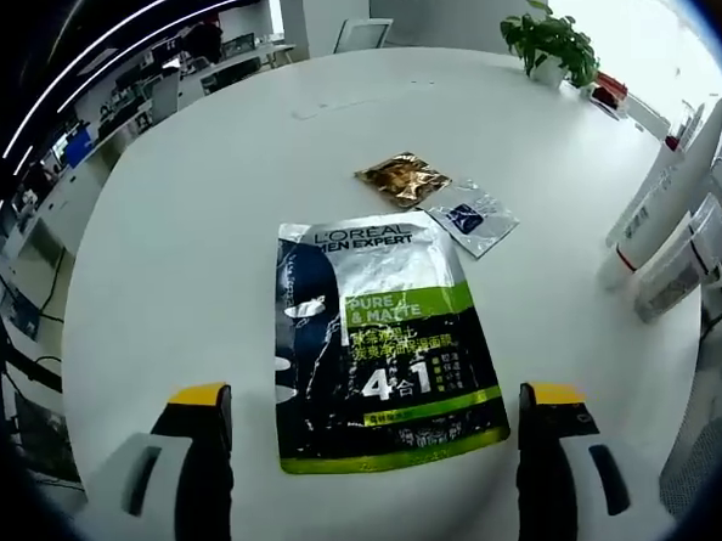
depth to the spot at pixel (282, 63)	2146 mm
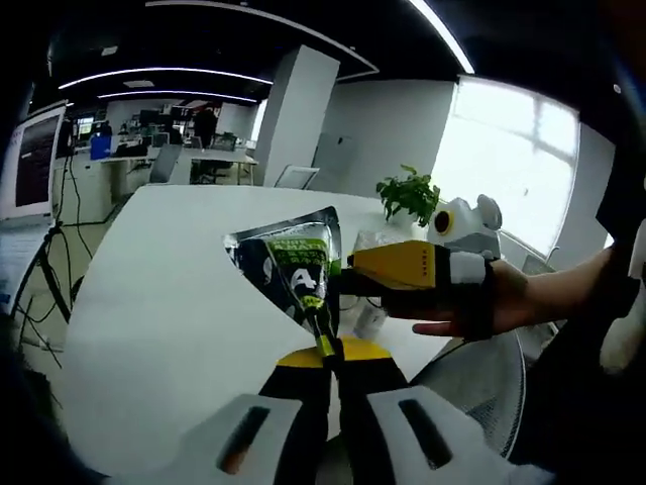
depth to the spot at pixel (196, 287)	362 mm
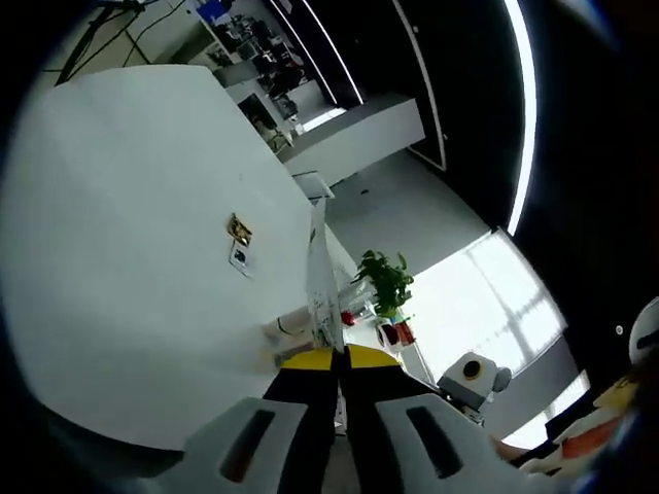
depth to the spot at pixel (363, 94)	4267 mm
